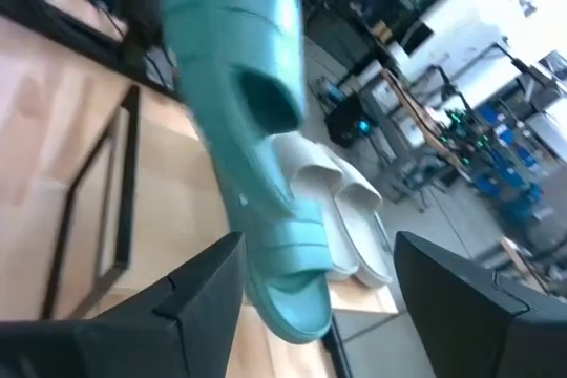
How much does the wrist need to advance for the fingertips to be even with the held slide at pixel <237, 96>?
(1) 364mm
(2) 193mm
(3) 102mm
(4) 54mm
4
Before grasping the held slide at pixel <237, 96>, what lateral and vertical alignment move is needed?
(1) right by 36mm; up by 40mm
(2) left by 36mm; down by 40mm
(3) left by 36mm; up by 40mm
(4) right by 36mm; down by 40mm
3
